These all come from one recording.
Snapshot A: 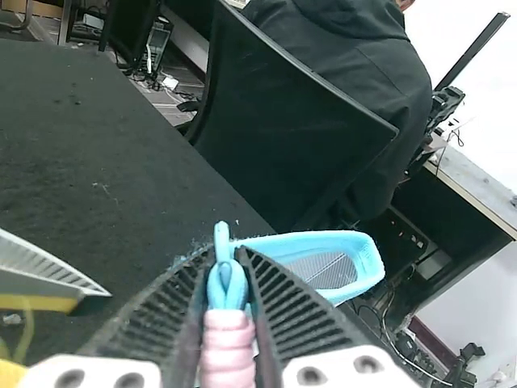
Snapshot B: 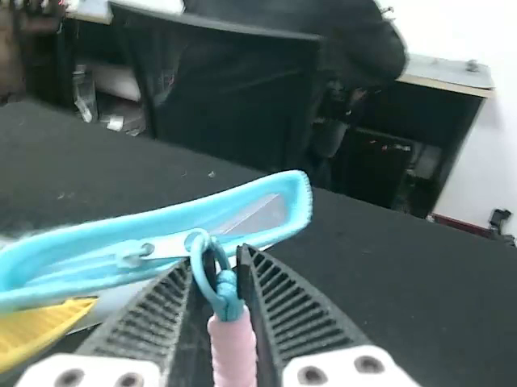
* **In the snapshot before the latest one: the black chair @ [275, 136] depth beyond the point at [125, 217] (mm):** 333
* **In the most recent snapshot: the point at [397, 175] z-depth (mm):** 1432
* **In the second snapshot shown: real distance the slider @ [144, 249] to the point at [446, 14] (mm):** 1657
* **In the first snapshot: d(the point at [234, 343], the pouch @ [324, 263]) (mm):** 112
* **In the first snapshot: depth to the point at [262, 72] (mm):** 683
